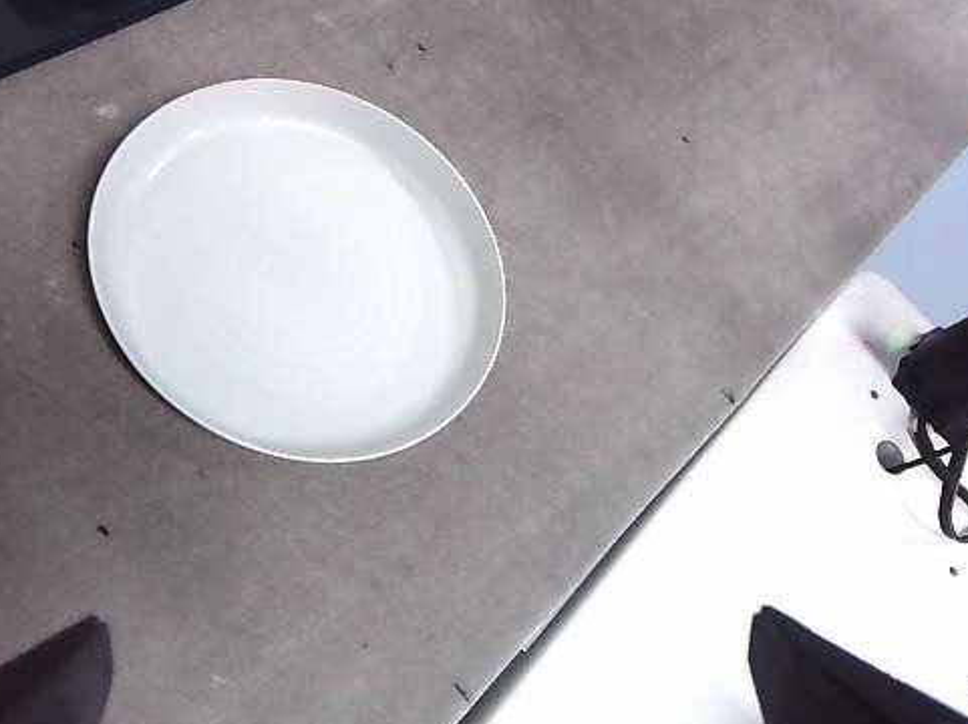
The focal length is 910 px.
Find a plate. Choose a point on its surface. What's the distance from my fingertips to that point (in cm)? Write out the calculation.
Where the fingertips would meet: pixel (441, 636), depth ≈ 12.3 cm
Plate: pixel (294, 264), depth ≈ 41.6 cm
Forward = object depth - fingertip depth = 41.6 - 12.3 = 29.3 cm
Right of the fingertips ≈ -6.4 cm
Down from the fingertips ≈ -9.9 cm
Distance = sqrt(forward^2 + right^2 + down^2) = sqrt(29.3^2 + (-6.4)^2 + (-9.9)^2) = 31.6 cm
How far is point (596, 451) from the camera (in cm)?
44.8
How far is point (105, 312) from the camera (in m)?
0.366
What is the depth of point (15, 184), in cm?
38.5
